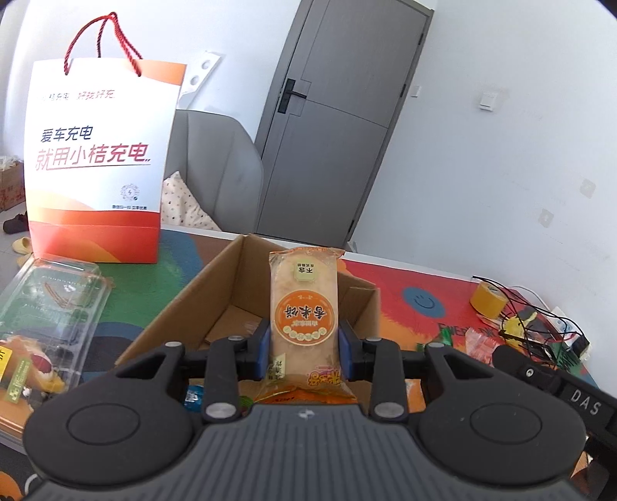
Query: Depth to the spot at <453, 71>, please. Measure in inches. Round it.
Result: 47 in
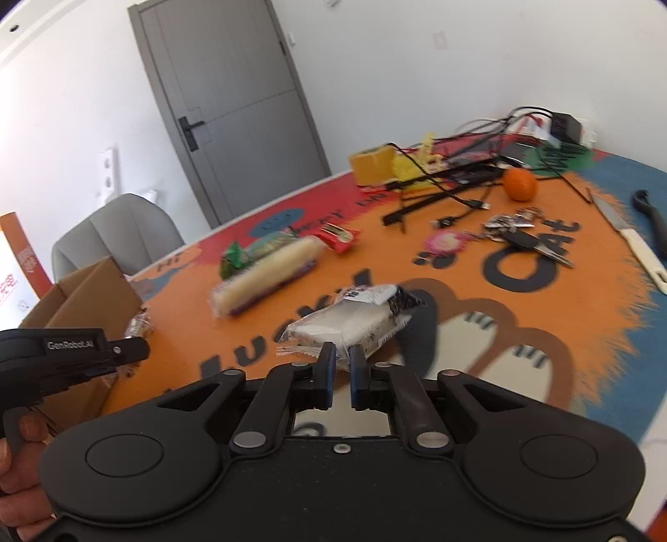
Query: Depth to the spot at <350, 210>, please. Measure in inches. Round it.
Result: 17 in
